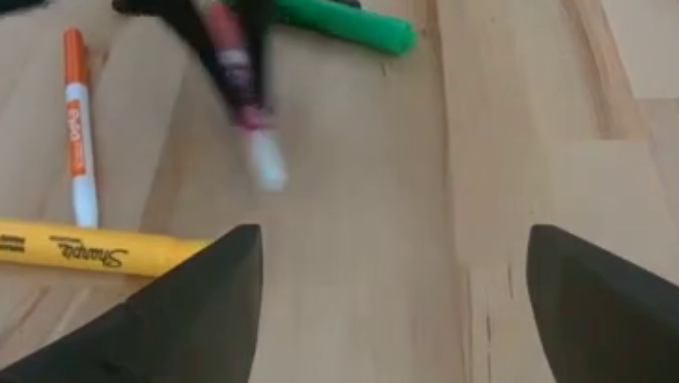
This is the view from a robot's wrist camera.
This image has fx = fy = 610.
<question>Which one is more distant from the lens: the orange marker at column 77, row 127 or the yellow marker at column 81, row 251?</question>
<answer>the orange marker</answer>
<question>Is it the point at column 202, row 262 or the point at column 558, row 94 that's farther from the camera?</question>
<answer>the point at column 558, row 94</answer>
<question>depth check: the point at column 401, row 326 beyond the point at column 198, row 193? True or false?</question>
<answer>false</answer>
<question>depth of the point at column 377, row 382 relative to the point at column 659, row 283, how much more
Report lengths in inches.</question>
<answer>5.7 inches</answer>
<question>What depth does the camera see the point at column 484, row 340 at in inches?</question>
<answer>9.2 inches</answer>
